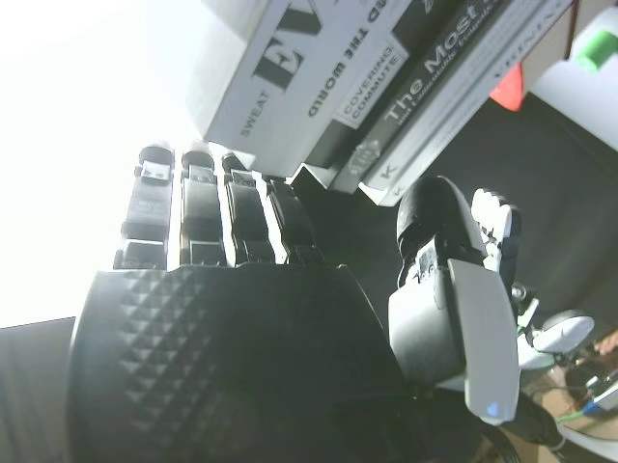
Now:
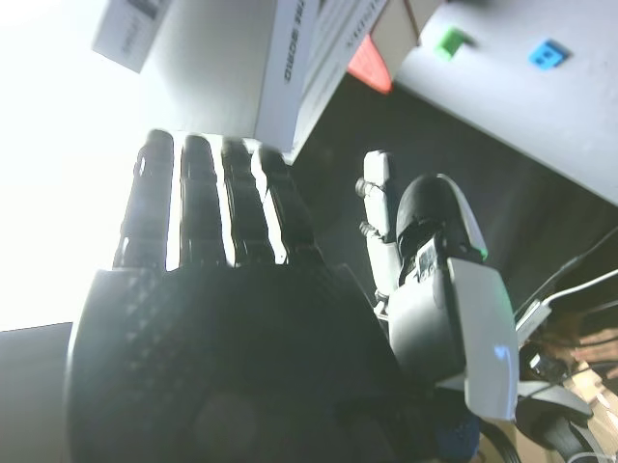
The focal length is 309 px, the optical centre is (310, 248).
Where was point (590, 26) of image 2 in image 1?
out of view
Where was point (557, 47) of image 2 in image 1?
out of view
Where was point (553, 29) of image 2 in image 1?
out of view
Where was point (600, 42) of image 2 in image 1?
out of view
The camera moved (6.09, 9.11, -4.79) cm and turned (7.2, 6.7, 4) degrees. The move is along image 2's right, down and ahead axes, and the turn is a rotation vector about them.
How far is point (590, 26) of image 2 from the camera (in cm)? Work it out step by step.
Match in image 1: out of view, so can't triangulate
Estimated depth ≈ 23.4 cm
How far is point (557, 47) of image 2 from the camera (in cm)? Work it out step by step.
Match in image 1: out of view, so can't triangulate
Estimated depth ≈ 28.0 cm
